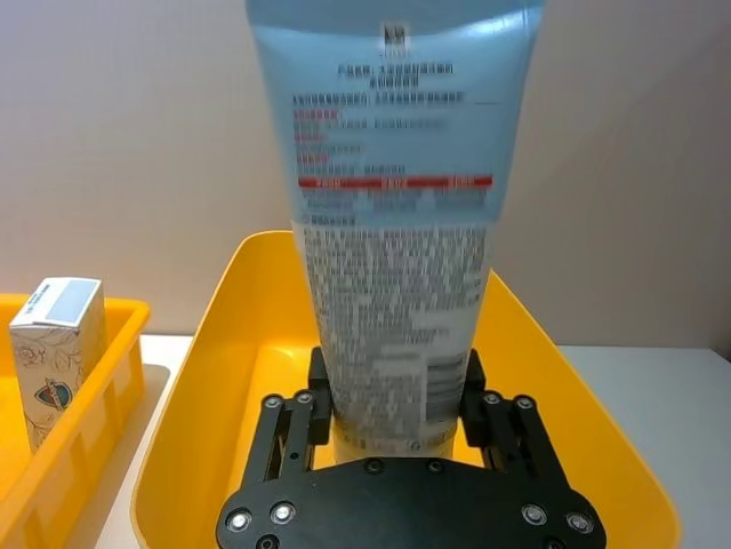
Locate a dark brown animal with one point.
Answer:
Not visible.
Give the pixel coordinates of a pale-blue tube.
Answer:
394,229
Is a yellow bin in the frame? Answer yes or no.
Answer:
Yes.
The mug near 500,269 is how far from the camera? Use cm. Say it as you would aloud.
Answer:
Not visible.
